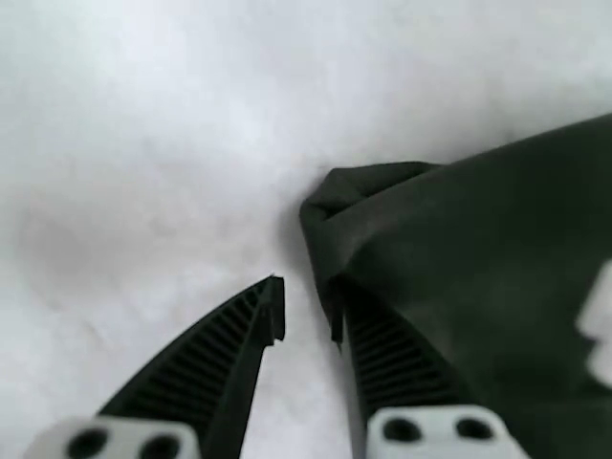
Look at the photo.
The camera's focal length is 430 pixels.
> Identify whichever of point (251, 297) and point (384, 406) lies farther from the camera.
Point (251, 297) is further away.
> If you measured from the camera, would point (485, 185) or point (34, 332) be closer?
Point (485, 185) sits closer.
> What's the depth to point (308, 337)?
Somewhere near 0.138 meters.
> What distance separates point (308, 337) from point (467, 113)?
Close to 0.080 meters.
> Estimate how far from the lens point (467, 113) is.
0.110 meters from the camera.
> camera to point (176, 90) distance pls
0.109 meters.
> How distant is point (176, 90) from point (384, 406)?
0.086 meters or so.
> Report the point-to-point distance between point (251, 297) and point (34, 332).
0.074 meters or so.
